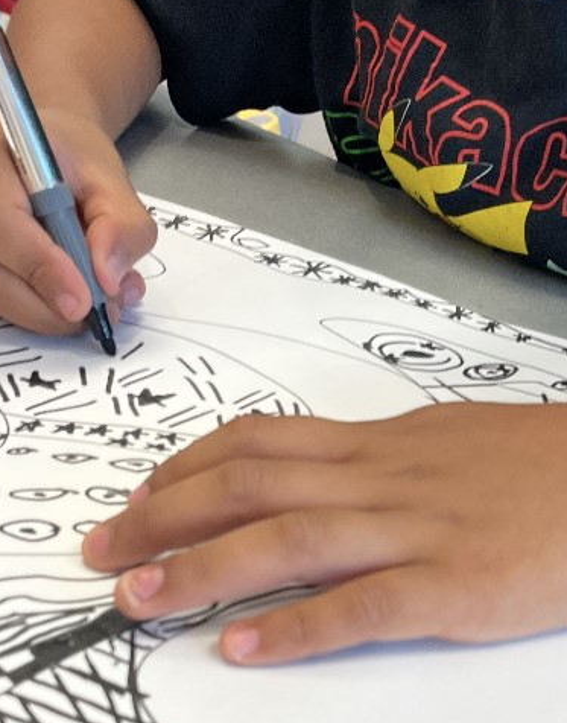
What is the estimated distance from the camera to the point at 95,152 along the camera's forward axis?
62cm

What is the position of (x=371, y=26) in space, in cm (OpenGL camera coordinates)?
(5, 17, -71)

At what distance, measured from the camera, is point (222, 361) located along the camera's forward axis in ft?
1.66

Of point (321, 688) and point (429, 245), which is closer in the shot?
point (321, 688)

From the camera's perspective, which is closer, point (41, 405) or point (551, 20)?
point (41, 405)

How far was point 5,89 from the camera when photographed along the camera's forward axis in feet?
1.73

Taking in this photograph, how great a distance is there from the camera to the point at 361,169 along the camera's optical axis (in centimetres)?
72

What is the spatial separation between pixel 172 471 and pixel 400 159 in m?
0.30

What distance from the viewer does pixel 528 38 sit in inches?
24.7

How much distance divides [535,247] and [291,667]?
0.30 metres

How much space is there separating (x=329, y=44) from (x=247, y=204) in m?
0.15

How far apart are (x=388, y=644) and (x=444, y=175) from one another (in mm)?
332

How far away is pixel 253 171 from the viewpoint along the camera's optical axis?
0.69 m

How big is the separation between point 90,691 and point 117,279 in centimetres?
23

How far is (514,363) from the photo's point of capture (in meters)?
0.51

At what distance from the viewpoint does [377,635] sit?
350 mm

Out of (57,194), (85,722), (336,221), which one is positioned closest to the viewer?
(85,722)

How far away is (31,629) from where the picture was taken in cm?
36

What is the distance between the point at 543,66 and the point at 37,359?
0.89ft

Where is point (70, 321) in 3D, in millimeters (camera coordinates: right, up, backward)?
(-80, 14, -522)

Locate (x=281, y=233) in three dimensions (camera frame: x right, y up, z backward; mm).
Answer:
(0, 57, -619)

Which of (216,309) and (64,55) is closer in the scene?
(216,309)

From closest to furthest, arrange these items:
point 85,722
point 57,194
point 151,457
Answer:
point 85,722, point 151,457, point 57,194
